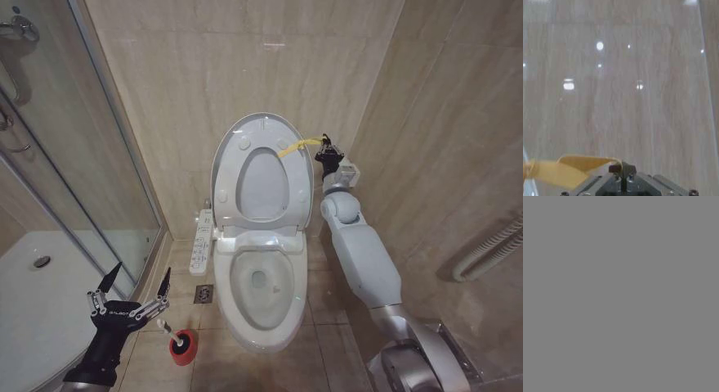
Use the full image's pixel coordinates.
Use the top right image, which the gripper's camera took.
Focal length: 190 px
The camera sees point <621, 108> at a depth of 26.6in.
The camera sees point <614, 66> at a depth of 27.8in.
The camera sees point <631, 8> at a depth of 30.2in.
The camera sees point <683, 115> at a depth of 27.1in.
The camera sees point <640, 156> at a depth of 25.3in.
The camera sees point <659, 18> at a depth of 30.2in.
